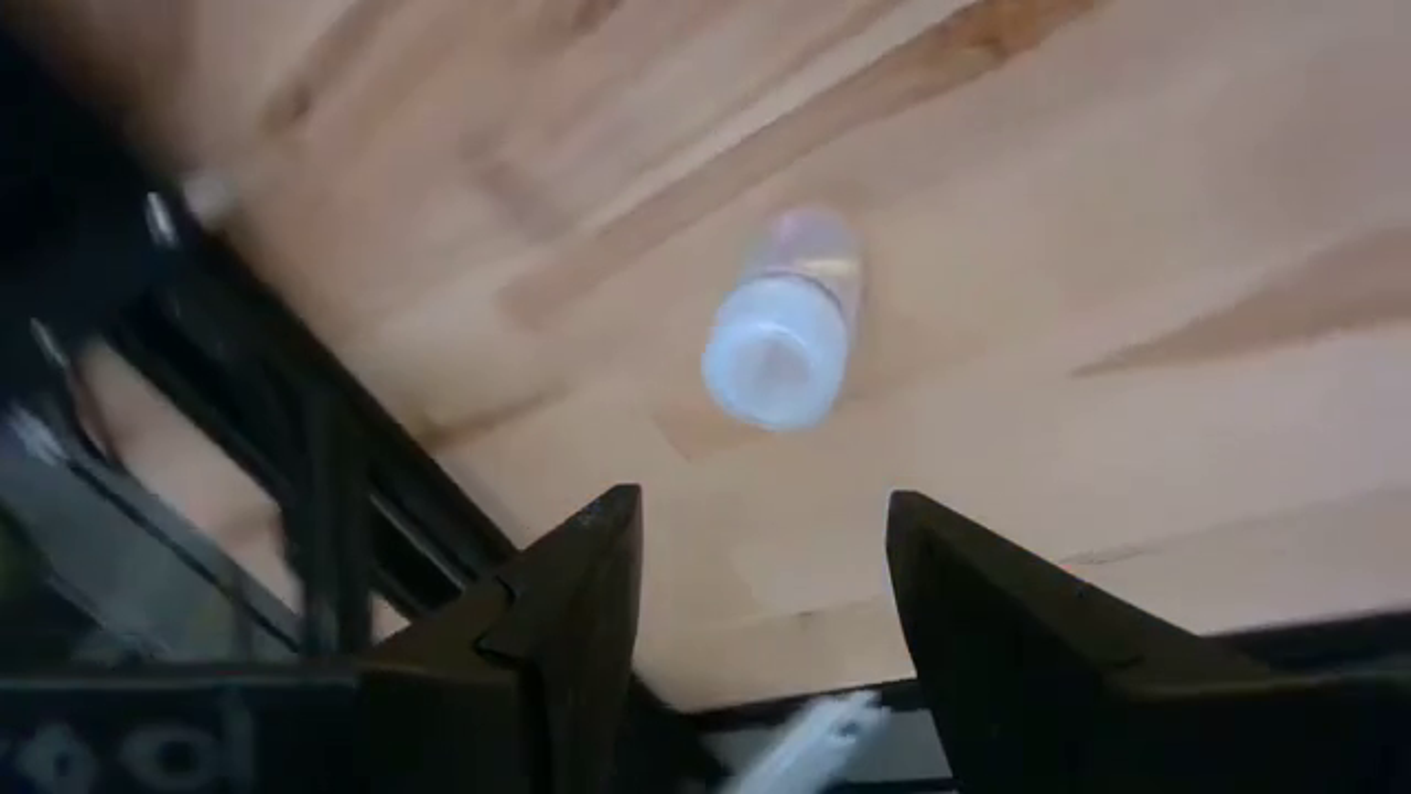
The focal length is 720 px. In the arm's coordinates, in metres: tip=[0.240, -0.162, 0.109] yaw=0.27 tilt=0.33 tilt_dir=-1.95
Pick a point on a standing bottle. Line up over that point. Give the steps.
Standing bottle: at (777, 342)
Going straight down, the gripper lands at: (812, 341)
Error right in the image ~ -0.008 m
Error up in the image ~ 0.000 m
Image right, in the arm's axes = (cos(yaw), sin(yaw)) = (cos(0.27), sin(0.27)) = (0.964, 0.267)
Image up, in the arm's axes = (-sin(yaw), cos(yaw)) = (-0.267, 0.964)
Move = error right * image right + error up * image up = -0.008 * (0.964, 0.267) + 0.000 * (-0.267, 0.964) = (-0.008, -0.002) m
Goal = tip + move = (0.240, -0.162) + (-0.008, -0.002) = (0.232, -0.164) m
Distance to move = sqrt((-0.008)**2 + (-0.002)**2) = 0.008 m
Lined up before moving (within 0.02 m)? 0.008 < 0.02, so yes
